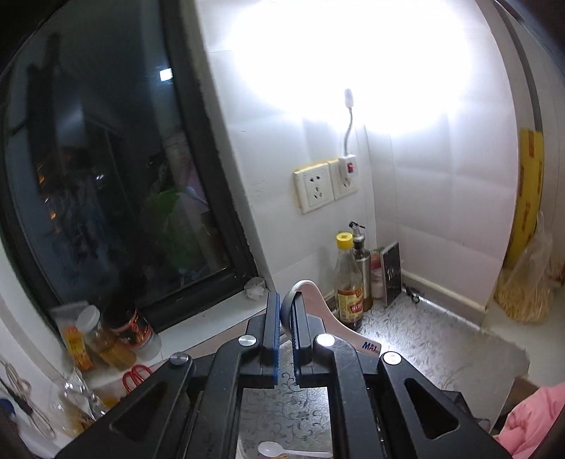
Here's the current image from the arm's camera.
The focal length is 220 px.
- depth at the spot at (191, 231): 468 millimeters
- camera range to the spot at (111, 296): 400 millimeters
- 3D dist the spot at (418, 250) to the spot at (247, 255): 433 millimeters
